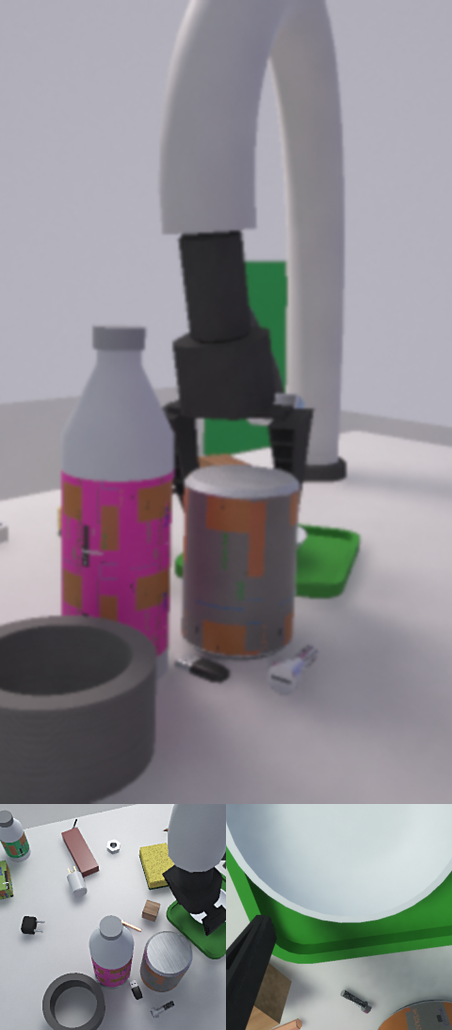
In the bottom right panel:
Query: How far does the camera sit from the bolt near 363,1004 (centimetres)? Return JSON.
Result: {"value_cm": 16.6}
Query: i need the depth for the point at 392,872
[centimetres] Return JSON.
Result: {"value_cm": 11.0}
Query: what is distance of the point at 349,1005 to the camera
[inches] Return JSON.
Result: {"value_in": 6.8}
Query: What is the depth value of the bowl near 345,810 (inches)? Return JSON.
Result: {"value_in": 4.0}
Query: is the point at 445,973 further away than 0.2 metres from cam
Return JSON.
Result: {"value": false}
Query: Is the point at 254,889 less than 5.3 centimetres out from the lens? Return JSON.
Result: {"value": false}
